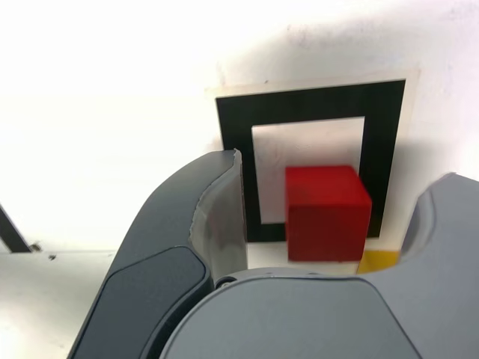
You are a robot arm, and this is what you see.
### i need the depth for the red cube at [327, 212]
14.3 cm.

### i need the depth for the yellow cube at [379, 261]
20.4 cm.

### Tell me how wide the red cube at [327, 212] is.
4.1 cm.

### How far from the yellow cube at [379, 261] is the red cube at [327, 212]?
9.2 cm.

